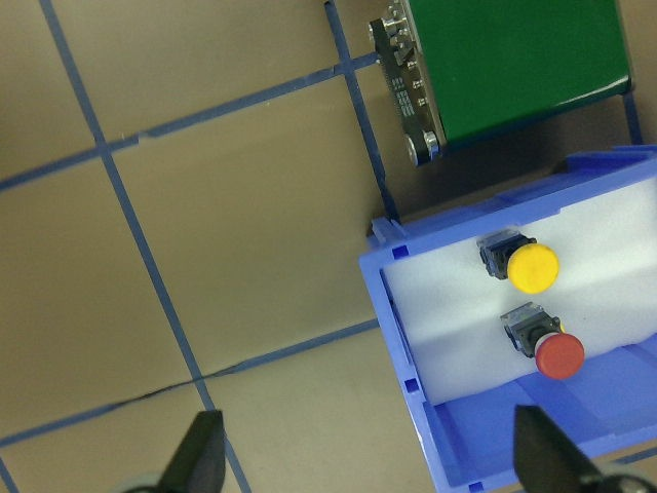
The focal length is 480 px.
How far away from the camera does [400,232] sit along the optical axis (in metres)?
0.361

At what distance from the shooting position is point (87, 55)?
43.7cm

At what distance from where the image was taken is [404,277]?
1.463 feet

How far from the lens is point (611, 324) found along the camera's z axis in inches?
17.94

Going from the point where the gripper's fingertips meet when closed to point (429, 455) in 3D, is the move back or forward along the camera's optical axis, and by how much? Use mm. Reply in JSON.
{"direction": "forward", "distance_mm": 199}

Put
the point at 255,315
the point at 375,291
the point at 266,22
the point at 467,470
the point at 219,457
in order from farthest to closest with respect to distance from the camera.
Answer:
the point at 255,315 > the point at 266,22 > the point at 467,470 > the point at 375,291 > the point at 219,457

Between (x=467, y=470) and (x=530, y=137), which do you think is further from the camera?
(x=530, y=137)

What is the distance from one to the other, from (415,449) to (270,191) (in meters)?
0.309

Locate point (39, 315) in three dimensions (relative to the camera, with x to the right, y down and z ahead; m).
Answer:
(-0.294, 0.070, 0.481)

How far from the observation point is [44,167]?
0.455m

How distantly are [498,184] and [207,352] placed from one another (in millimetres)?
333

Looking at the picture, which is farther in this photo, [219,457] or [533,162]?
[533,162]

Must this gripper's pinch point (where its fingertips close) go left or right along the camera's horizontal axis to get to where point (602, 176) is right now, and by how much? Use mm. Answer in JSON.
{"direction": "right", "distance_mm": 170}

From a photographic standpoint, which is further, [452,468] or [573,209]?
[573,209]

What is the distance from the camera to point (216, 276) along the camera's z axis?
0.474 m

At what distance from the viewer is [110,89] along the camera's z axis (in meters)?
0.443

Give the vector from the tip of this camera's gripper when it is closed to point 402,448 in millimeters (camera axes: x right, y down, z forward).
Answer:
(65, 156, 346)

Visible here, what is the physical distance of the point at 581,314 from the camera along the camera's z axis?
45.4 cm

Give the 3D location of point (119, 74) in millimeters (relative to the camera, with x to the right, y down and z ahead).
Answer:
(-195, -159, 440)

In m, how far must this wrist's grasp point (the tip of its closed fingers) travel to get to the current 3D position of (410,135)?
0.270

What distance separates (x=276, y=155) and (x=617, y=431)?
366 millimetres

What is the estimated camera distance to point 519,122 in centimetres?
37.8

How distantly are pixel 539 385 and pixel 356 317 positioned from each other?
0.597ft

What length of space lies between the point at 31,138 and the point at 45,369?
23.4cm

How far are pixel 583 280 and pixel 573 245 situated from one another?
0.036m

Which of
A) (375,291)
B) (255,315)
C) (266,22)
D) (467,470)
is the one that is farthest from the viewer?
(255,315)

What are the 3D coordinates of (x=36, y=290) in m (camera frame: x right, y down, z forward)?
(-0.294, 0.043, 0.476)
